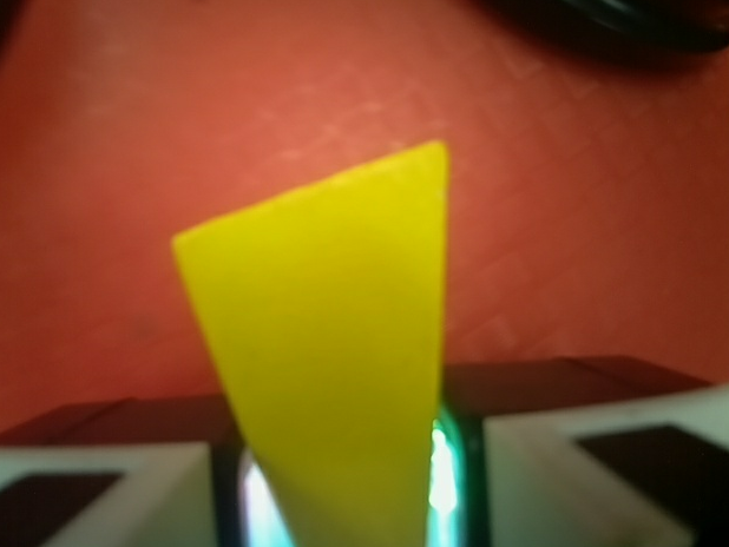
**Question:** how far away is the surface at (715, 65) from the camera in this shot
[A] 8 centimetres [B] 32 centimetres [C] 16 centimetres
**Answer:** [A] 8 centimetres

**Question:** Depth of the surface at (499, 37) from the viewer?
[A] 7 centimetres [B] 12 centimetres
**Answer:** [A] 7 centimetres

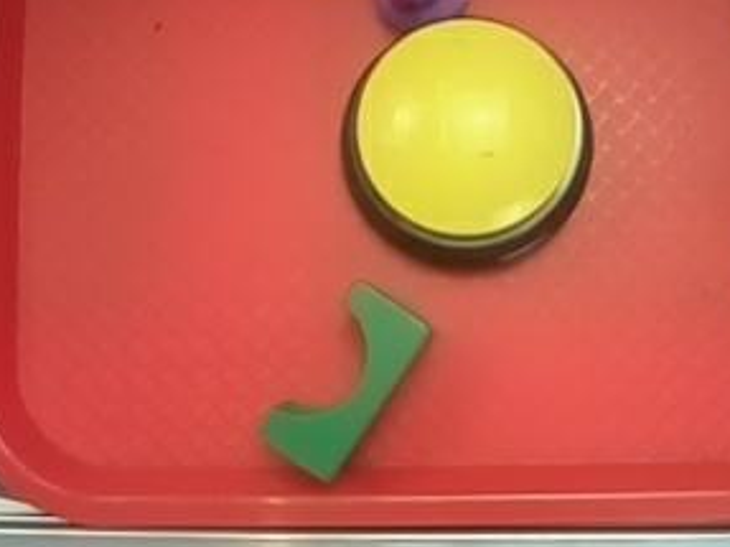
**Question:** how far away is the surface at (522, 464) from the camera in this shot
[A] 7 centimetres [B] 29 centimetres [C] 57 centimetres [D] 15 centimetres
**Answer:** [B] 29 centimetres

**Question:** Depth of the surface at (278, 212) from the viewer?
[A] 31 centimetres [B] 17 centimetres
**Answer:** [A] 31 centimetres

